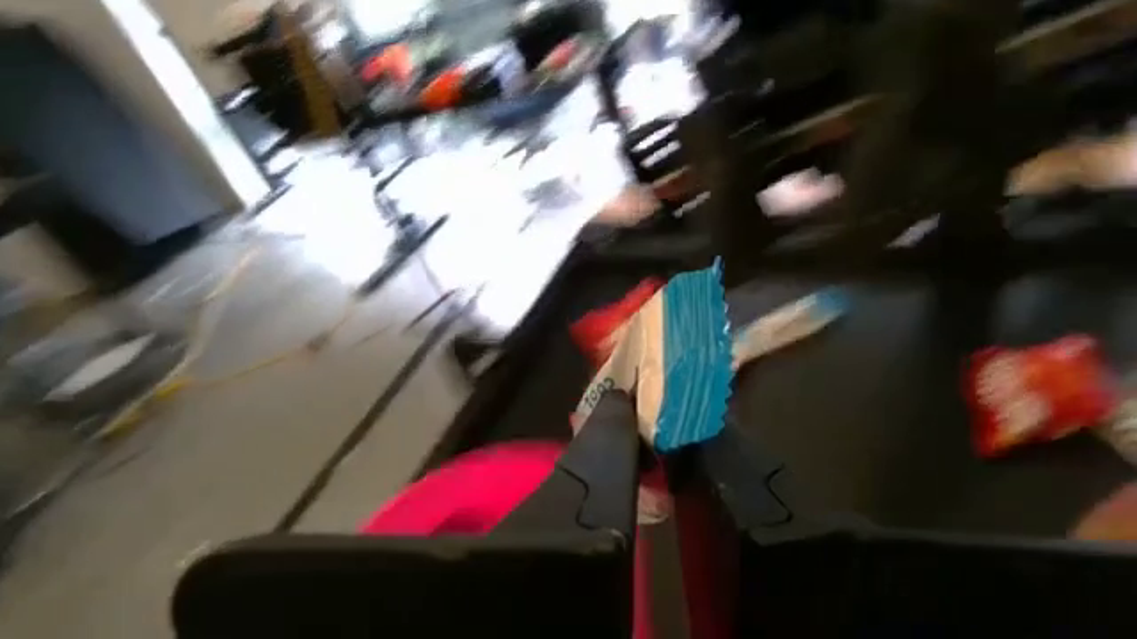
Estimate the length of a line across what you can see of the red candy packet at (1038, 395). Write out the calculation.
Real size ≈ 5.4 cm
Opposite edges: (1026, 349), (1051, 439)
Size in the image = √((1051 - 1026)² + (439 - 349)²) = 93 px
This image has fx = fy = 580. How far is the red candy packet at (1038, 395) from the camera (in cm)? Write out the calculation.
Distance = focal length × real size / size in the image = 580 × 5.4 / 93 = 33.7 cm
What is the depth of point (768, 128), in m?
0.22
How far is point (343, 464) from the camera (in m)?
1.86
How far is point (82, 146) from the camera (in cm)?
364.3
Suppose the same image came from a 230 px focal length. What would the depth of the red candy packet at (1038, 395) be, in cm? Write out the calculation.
Distance = focal length × real size / size in the image = 230 × 5.4 / 93 = 13.4 cm
